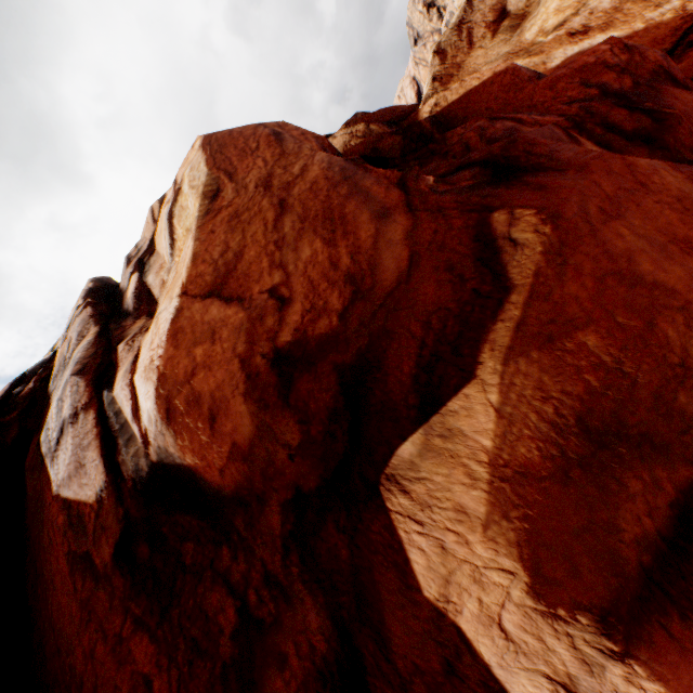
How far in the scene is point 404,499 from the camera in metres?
2.42

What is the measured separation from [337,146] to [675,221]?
7.53 metres

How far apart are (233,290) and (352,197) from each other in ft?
5.03

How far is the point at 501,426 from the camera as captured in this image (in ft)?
7.00

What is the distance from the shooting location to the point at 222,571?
3039mm

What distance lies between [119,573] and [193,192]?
4.03 meters

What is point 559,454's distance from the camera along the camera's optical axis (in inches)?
77.7

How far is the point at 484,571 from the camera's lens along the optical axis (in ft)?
6.29

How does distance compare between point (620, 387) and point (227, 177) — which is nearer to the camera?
point (620, 387)

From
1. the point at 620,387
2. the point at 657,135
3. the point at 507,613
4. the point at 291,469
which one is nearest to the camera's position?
the point at 507,613

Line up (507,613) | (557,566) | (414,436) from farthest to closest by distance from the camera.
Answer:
(414,436)
(507,613)
(557,566)

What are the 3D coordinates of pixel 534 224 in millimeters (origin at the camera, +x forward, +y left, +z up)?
(2414, -1309, 849)

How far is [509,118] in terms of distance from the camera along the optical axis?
478cm

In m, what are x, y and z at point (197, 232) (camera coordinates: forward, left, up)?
(3.63, 1.56, 1.20)

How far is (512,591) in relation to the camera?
5.90 ft

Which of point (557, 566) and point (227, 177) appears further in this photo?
point (227, 177)

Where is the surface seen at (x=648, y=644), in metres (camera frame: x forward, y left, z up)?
(1.45, -1.26, -1.25)

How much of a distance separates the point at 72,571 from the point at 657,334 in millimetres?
5155

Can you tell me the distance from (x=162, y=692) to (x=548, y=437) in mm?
3721

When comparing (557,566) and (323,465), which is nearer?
(557,566)

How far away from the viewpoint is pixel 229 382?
2895 mm

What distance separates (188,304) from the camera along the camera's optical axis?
3221 millimetres

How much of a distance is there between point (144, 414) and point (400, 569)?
257 centimetres
